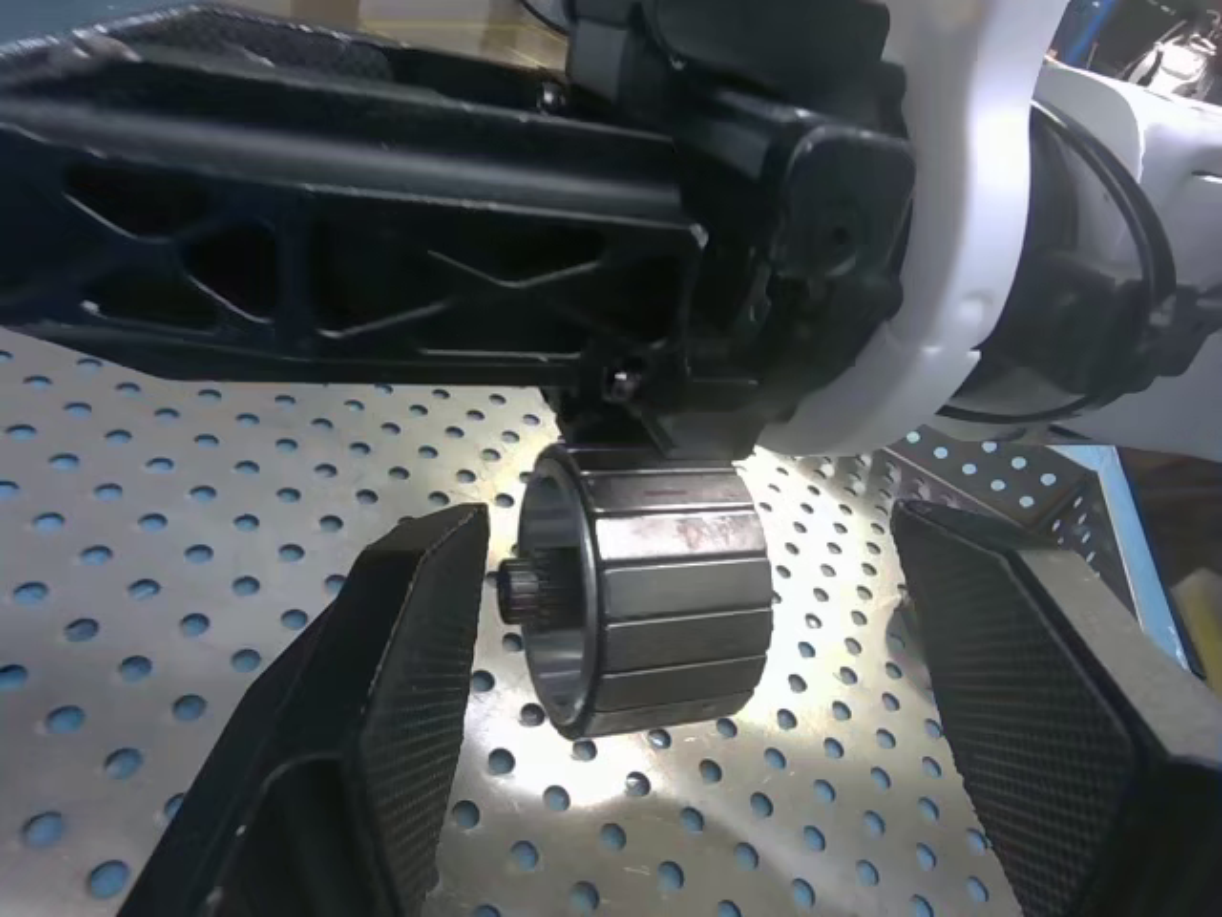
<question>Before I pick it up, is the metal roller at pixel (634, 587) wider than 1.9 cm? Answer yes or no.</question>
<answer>Yes</answer>
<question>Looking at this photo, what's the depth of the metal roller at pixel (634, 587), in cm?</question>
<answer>8.6 cm</answer>
